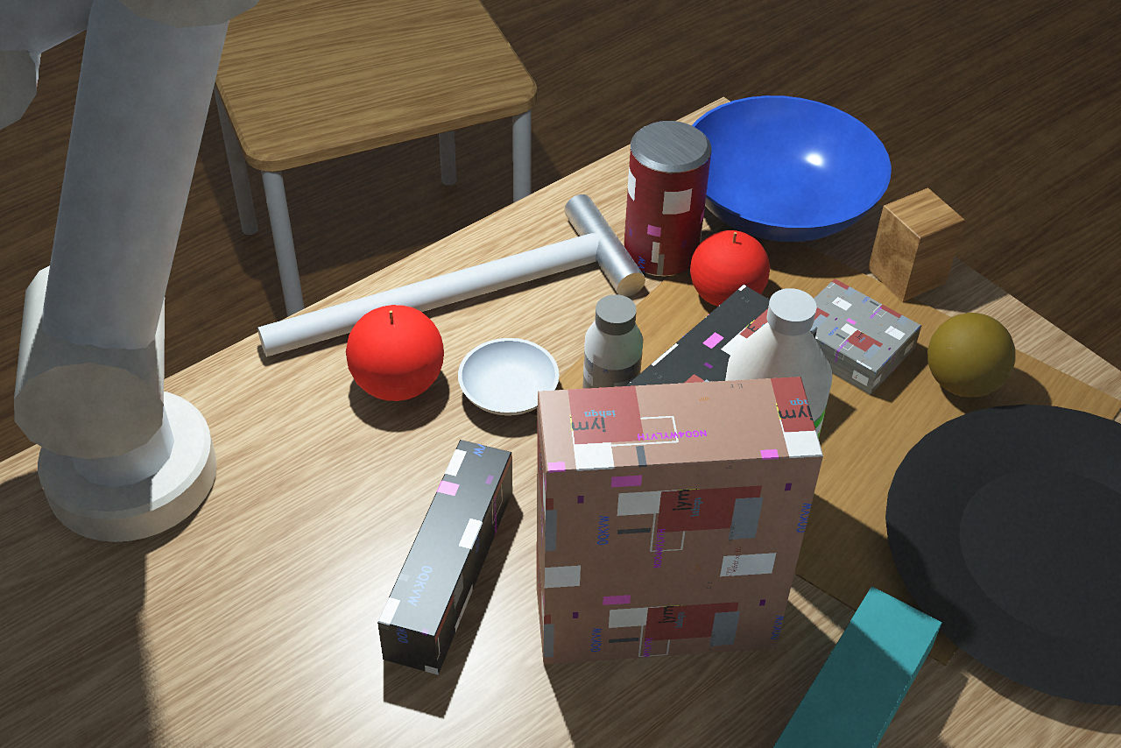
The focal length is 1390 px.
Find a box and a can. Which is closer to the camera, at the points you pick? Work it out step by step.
Box: pixel (670, 516), depth ≈ 82.8 cm
Can: pixel (666, 196), depth ≈ 112.8 cm
Depths: 82.8 < 112.8
Answer: box
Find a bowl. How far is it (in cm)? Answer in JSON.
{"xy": [791, 167], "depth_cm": 129.2}
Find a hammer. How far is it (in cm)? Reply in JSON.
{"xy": [474, 281], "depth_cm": 116.1}
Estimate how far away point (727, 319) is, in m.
1.06
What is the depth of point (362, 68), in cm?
206.7
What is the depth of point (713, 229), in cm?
124.4
